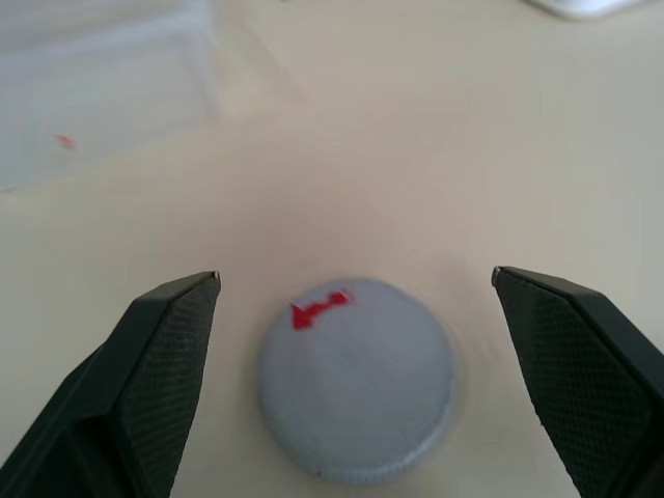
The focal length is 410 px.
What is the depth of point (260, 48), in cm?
22.7
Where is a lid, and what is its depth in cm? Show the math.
Position in the image: (356, 378)
Endpoints: (283, 310), (428, 449)
Span in the image = √((428 - 283)² + (449 - 310)²) = 201 px
True span ≈ 4.9 cm
Depth = focal length × true span / span in the image = 410 × 4.9 / 201 = 10.0 cm
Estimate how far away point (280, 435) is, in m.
0.092
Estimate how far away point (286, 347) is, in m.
0.106
